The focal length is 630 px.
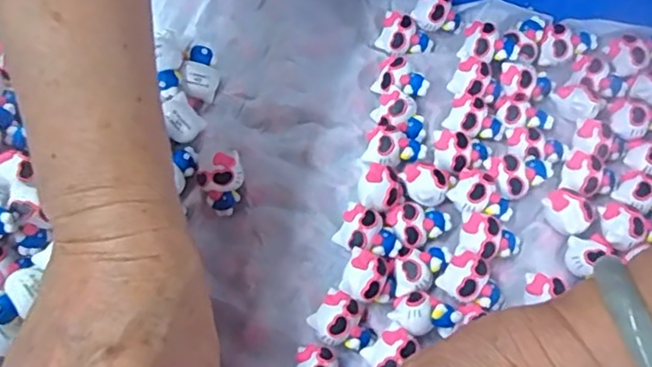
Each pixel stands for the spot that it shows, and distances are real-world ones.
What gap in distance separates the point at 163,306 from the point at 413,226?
5.97 inches

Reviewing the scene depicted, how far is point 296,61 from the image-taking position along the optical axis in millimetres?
392

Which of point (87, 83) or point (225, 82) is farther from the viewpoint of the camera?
point (225, 82)

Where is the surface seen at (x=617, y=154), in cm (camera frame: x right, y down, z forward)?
(17.2, -1.7, 37.4)

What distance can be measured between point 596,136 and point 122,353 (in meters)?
0.289

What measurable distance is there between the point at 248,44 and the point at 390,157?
0.399 ft

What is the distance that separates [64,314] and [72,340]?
0.013m

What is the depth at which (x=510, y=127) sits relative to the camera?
1.238 ft

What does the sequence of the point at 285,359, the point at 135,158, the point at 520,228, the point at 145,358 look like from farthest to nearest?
the point at 520,228
the point at 285,359
the point at 135,158
the point at 145,358

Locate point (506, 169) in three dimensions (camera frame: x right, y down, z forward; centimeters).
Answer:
(10.0, -0.8, 35.1)

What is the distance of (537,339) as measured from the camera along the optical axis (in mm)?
233

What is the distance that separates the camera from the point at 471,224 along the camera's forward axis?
0.337 meters

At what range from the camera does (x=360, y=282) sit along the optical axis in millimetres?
320

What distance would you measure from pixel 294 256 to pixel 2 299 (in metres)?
0.145

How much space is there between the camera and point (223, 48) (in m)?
0.398

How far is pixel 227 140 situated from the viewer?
1.214 ft

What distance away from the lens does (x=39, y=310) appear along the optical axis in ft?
0.800

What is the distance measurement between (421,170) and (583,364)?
151 millimetres

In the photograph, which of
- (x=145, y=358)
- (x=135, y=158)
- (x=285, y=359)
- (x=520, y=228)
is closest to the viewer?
(x=145, y=358)

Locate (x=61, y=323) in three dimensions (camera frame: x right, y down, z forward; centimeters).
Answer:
(-10.0, 5.3, 23.4)

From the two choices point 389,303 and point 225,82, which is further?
point 225,82

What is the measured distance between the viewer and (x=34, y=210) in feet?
0.999

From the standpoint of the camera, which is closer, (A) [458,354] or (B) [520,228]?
(A) [458,354]
